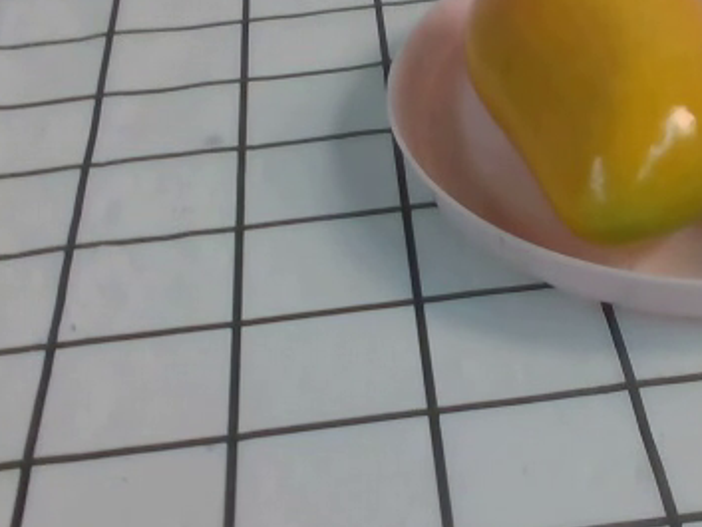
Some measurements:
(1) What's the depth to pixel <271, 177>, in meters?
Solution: 0.363 meters
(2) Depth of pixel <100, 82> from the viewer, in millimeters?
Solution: 417 millimeters
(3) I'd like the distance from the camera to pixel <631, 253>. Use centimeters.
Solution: 30.7 centimeters
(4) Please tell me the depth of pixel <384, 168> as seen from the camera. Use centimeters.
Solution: 35.9 centimeters
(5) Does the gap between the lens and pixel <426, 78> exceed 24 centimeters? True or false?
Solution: true
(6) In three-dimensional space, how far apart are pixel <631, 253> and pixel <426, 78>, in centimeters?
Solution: 9.4 centimeters
